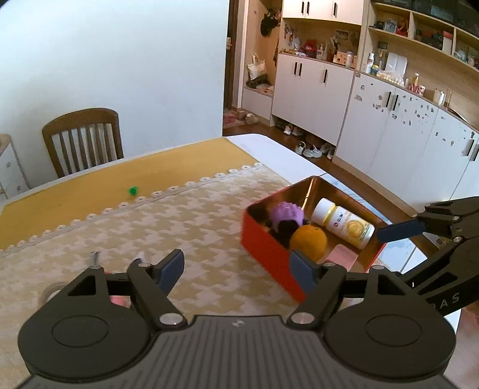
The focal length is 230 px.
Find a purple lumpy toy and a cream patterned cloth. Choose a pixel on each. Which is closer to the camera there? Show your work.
Purple lumpy toy: pixel (285, 211), depth ≈ 33.0 cm
Cream patterned cloth: pixel (197, 217), depth ≈ 38.0 cm
Compare the depths: 33.0 < 38.0
Closer: purple lumpy toy
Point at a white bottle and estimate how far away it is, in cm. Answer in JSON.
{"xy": [370, 62], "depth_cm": 148.2}
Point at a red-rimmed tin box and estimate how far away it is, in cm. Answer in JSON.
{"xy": [305, 193], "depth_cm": 40.8}
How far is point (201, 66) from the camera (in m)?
1.095
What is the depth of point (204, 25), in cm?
94.5
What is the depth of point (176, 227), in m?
0.358
